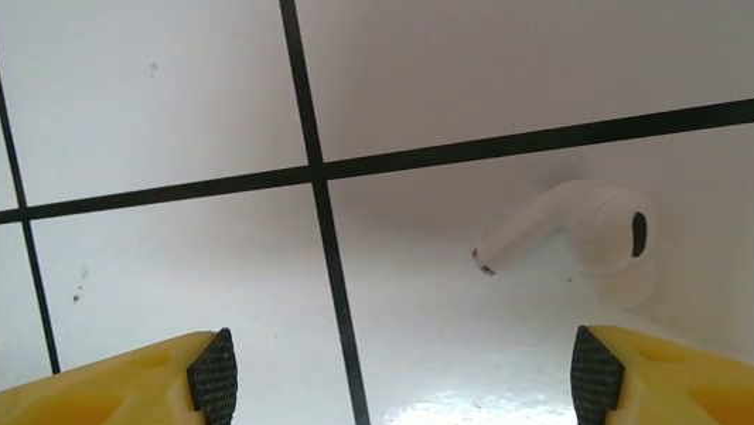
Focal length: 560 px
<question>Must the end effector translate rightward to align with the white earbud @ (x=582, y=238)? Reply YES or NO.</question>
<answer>YES.</answer>
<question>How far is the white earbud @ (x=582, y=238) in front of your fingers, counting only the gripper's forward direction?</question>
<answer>1.9 centimetres.</answer>
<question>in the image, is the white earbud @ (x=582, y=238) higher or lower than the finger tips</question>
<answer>Higher.</answer>
